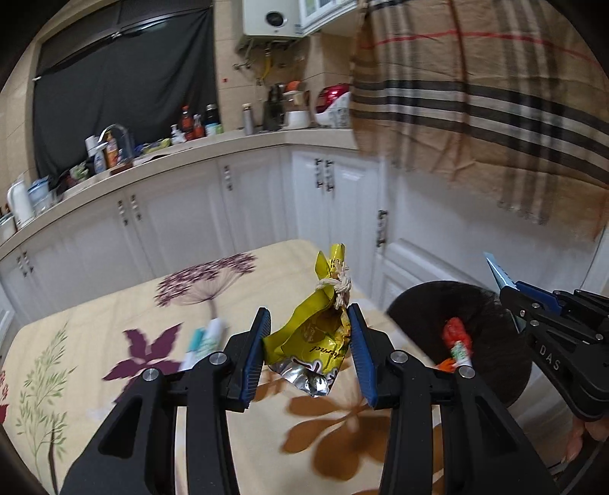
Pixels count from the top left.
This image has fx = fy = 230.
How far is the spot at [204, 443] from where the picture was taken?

4.0 centimeters

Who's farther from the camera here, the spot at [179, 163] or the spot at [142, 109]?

the spot at [142, 109]

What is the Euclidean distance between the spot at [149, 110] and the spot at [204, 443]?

170.4 centimeters

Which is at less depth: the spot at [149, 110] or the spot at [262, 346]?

the spot at [262, 346]

